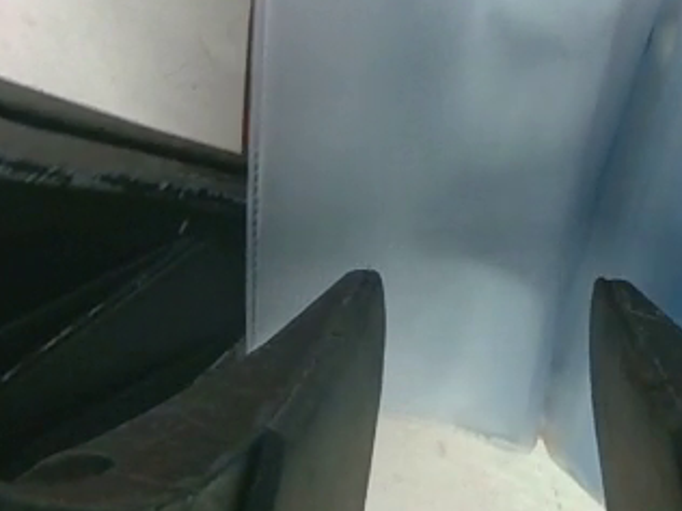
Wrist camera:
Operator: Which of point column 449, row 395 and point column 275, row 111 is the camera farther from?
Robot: point column 449, row 395
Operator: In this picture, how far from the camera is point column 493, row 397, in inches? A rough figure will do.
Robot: 7 inches
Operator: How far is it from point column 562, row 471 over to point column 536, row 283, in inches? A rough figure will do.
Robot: 2 inches
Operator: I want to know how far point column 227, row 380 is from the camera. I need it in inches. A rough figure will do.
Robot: 4 inches
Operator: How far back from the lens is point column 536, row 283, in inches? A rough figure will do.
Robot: 6 inches
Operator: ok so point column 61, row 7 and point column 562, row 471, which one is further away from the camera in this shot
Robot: point column 61, row 7
